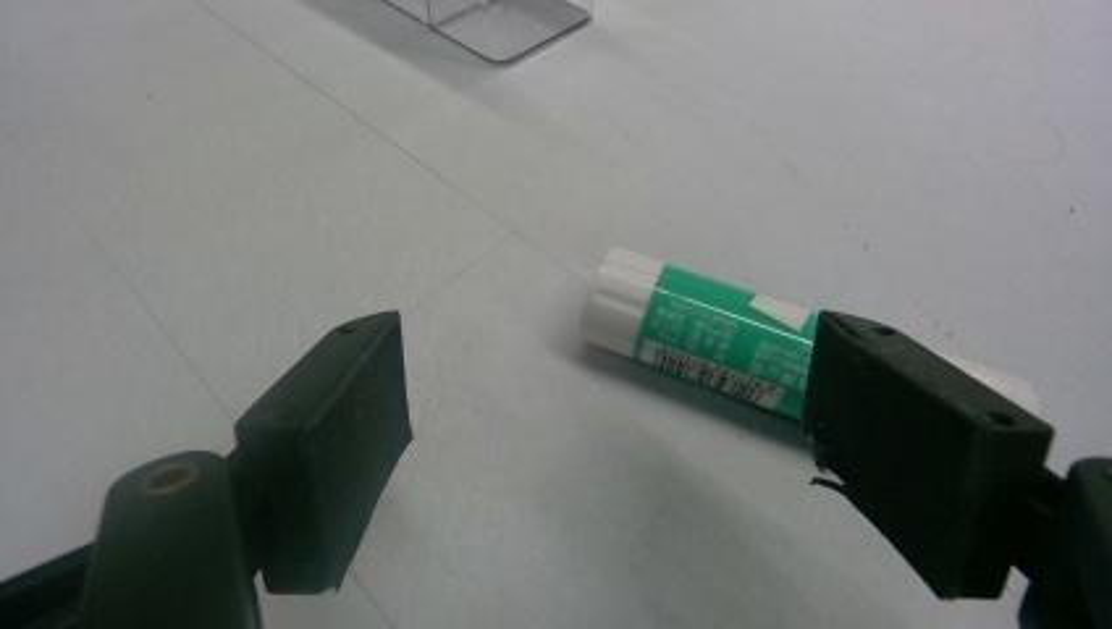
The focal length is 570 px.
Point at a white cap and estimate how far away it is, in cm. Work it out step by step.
Location: (622, 281)
Endpoints: (602, 345), (633, 256)
Span in pixels = sqrt((633 - 602)**2 + (345 - 256)**2) = 94 px
Actual span ~ 2.3 cm
Distance = focal length * actual span / span in pixels = 570 * 2.3 / 94 = 13.9 cm
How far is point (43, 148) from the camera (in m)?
0.198
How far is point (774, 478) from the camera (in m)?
0.135
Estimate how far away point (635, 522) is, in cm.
12.8
